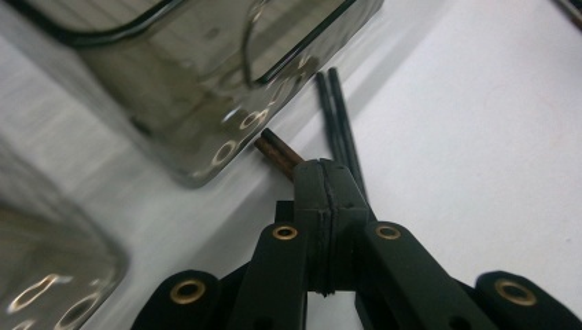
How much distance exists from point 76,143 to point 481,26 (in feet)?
0.72

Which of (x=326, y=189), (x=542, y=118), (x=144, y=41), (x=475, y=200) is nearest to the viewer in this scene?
(x=144, y=41)

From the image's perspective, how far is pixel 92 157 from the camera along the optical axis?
0.399 ft

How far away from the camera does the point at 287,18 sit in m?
0.16

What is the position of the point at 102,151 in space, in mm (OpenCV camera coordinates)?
(-78, -5, 123)

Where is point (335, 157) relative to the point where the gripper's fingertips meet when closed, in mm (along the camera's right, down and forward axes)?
(10, -11, 16)

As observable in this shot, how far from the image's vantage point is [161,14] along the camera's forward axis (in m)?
0.05

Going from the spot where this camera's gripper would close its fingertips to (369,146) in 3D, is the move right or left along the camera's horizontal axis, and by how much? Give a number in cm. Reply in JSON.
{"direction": "right", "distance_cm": 2.6}

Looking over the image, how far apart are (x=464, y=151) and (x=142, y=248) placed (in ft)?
0.48

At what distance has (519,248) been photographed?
0.12 metres

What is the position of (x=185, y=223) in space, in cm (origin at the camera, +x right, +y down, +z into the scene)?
(-4.1, 2.3, 11.5)

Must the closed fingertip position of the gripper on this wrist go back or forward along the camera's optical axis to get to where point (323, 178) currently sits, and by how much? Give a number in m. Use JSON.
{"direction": "back", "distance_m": 0.024}

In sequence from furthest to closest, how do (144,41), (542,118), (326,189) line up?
1. (542,118)
2. (326,189)
3. (144,41)

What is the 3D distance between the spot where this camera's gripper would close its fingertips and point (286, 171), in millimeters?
16

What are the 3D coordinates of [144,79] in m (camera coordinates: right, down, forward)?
(-0.029, -0.017, 0.059)

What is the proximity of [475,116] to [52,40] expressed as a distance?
0.17 meters

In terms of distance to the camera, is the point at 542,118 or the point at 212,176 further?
the point at 542,118

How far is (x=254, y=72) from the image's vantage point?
9.6cm

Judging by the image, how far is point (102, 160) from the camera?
4.79 inches

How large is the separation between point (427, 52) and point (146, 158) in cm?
15.2

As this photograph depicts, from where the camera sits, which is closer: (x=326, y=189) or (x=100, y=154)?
(x=326, y=189)

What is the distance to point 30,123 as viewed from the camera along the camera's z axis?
12.5 centimetres

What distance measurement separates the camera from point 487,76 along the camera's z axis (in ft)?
0.52

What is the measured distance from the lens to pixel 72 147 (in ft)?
0.40

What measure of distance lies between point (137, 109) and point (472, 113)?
150mm

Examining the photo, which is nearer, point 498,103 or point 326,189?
point 326,189

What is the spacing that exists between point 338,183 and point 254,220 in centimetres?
4.6
